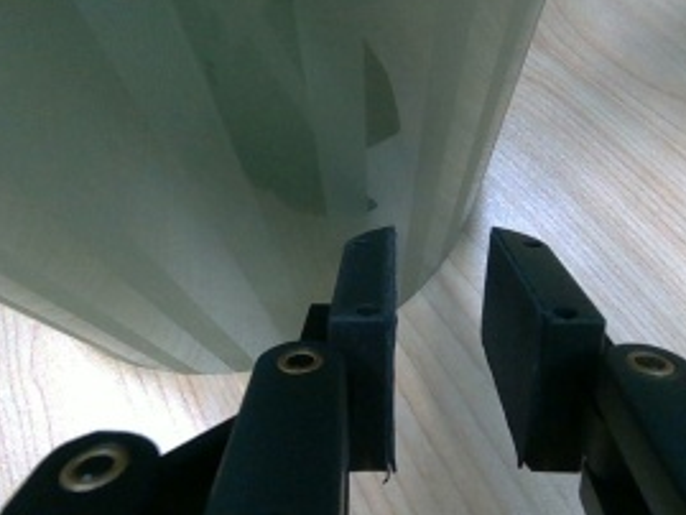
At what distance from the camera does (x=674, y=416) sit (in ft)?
0.189

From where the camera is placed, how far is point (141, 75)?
71 millimetres

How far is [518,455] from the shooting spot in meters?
0.083

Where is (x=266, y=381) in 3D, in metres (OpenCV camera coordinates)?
(-0.009, 0.015, 0.069)

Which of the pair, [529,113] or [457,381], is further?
[529,113]

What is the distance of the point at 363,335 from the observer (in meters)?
0.075

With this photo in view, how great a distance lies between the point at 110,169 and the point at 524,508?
0.390ft

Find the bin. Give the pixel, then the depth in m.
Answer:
(167, 149), 0.082 m

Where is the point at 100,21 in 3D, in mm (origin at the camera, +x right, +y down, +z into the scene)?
(-27, -26, 64)

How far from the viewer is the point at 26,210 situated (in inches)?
3.18

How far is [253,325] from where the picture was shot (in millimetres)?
118

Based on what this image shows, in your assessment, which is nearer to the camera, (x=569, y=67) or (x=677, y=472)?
(x=677, y=472)

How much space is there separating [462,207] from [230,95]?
0.298 feet

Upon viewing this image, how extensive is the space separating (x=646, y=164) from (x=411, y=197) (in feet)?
0.373

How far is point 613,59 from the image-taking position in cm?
20.2

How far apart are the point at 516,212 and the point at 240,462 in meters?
0.140

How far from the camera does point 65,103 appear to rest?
6.9 centimetres
